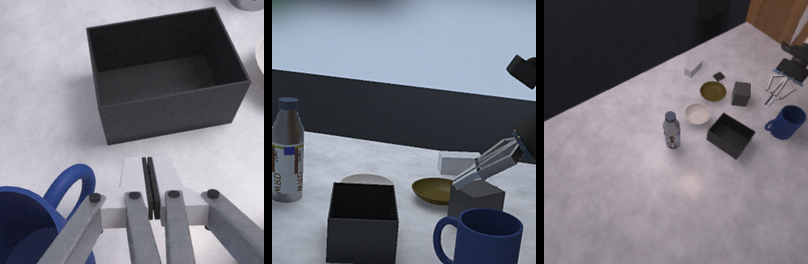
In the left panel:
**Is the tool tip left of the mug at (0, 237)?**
no

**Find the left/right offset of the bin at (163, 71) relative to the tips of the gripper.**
right 31 mm

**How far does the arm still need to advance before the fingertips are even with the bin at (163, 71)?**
roughly 181 mm

